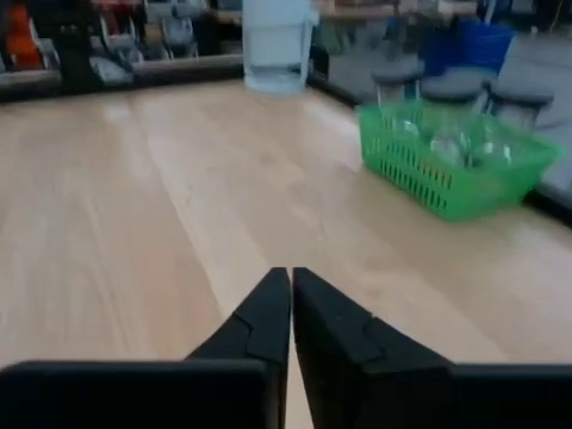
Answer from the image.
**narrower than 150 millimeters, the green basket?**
yep

